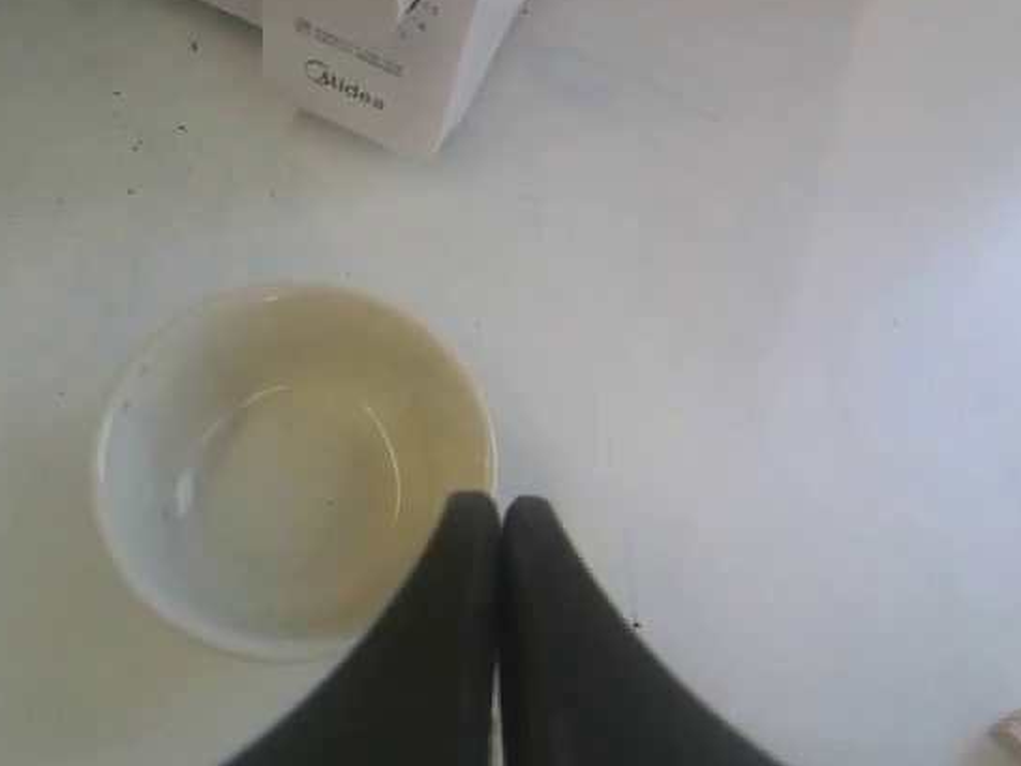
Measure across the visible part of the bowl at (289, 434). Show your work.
Actual span ≈ 13.1 cm
Edge pixels: (149, 603), (408, 318)
Apparent span = √((408 − 149)² + (603 − 318)²) = 385 px
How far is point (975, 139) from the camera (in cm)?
55.6
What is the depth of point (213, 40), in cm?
46.7
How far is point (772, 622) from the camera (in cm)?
38.1
